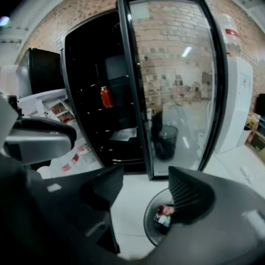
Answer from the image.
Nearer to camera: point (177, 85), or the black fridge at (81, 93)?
point (177, 85)
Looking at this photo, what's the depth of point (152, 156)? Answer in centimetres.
approx. 41.0 cm
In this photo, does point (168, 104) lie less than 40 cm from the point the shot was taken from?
yes
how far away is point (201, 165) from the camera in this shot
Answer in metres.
approx. 0.346 m
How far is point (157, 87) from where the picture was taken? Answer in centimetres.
approx. 25.0 cm
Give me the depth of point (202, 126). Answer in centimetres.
approx. 26.9 cm
